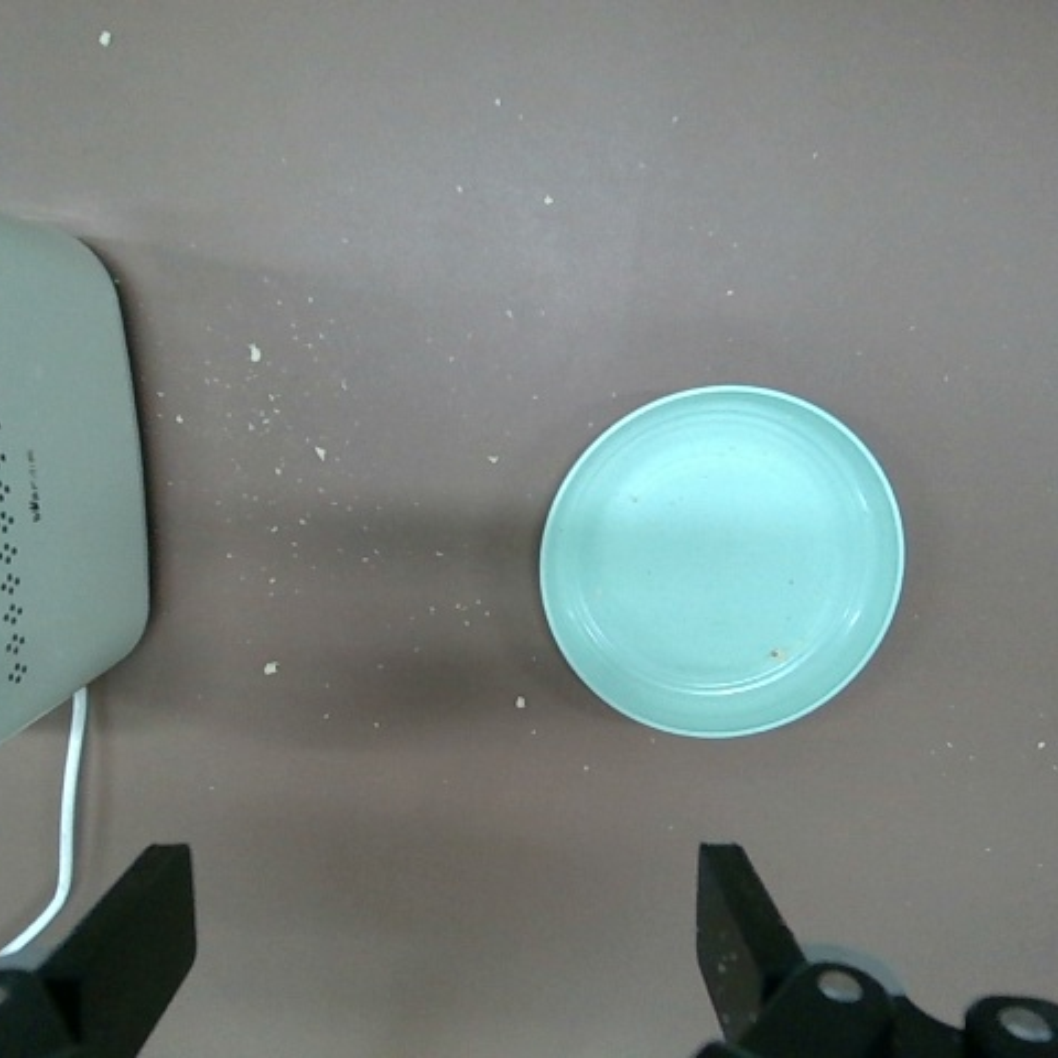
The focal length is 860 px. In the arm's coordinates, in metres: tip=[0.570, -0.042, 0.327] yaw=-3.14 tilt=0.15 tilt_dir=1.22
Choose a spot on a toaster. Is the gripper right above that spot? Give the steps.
Toaster: at (23, 486)
Spot straight below the gripper: (515, 513)
Gap right in the image ≈ -0.205 m
Gap up in the image ≈ 0.041 m
Image right, in the arm's axes = (cos(yaw), sin(yaw)) = (cos(-3.14), sin(-3.14)) = (-1.000, -0.002)
Image up, in the arm's axes = (-sin(yaw), cos(yaw)) = (0.002, -1.000)
Move = gap right × image right + gap up × image up = -0.205 × (-1.000, -0.002) + 0.041 × (0.002, -1.000) = (0.205, -0.041) m
Target = tip + move = (0.570, -0.042) + (0.205, -0.041) = (0.775, -0.083) m
Length of the move = √(0.205² + (-0.041)²) = 0.209 m
Lined up (within 0.02 m)? 0.209 ≥ 0.02, so no
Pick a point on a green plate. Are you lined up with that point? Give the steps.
Green plate: at (721, 558)
Spot straight below the gripper: (515, 513)
Gap right in the image ≈ 0.118 m
Gap up in the image ≈ -0.026 m
Image right, in the arm's axes = (cos(yaw), sin(yaw)) = (cos(-3.14), sin(-3.14)) = (-1.000, -0.002)
Image up, in the arm's axes = (-sin(yaw), cos(yaw)) = (0.002, -1.000)
Move = gap right × image right + gap up × image up = 0.118 × (-1.000, -0.002) + (-0.026) × (0.002, -1.000) = (-0.118, 0.026) m
Target = tip + move = (0.570, -0.042) + (-0.118, 0.026) = (0.452, -0.016) m
Length of the move = √((-0.118)² + 0.026²) = 0.121 m
Lined up (within 0.02 m)? 0.121 ≥ 0.02, so no
